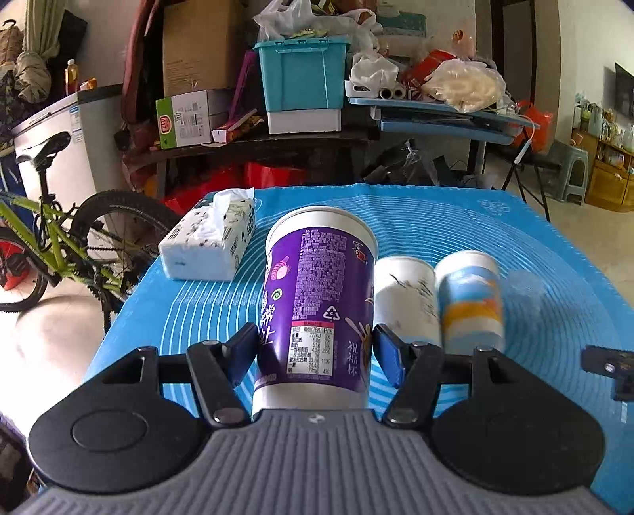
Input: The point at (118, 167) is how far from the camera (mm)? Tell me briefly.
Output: The point at (118, 167) appears at a camera distance of 1053 millimetres.
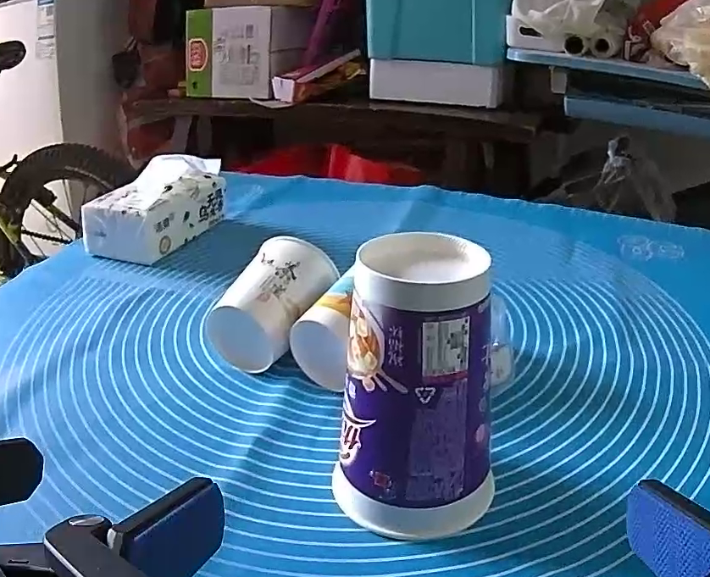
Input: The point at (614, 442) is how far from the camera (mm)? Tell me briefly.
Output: The point at (614, 442) appears at a camera distance of 316 millimetres.
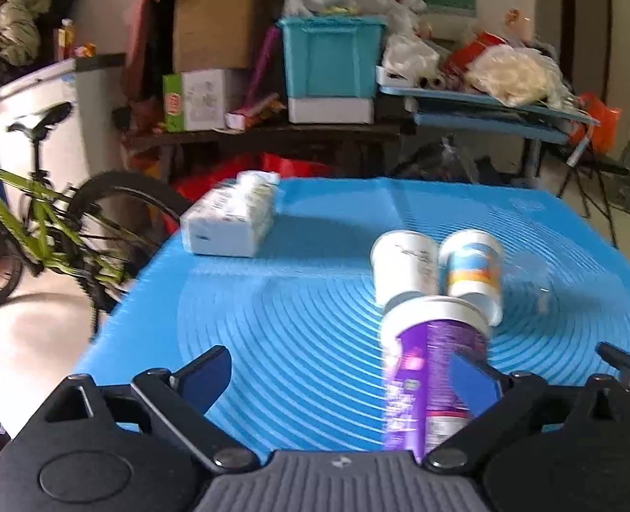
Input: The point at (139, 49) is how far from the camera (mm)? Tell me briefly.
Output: The point at (139, 49) appears at a camera distance of 1025 millimetres.
